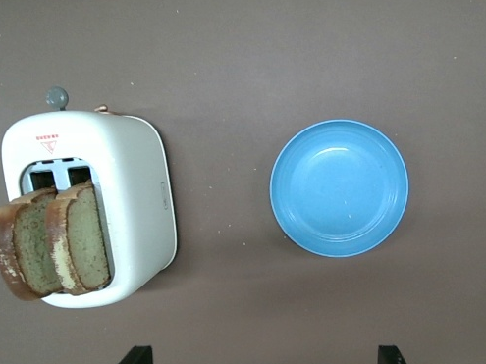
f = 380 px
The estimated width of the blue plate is 19.8 centimetres.
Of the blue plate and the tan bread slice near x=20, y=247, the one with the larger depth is the blue plate.
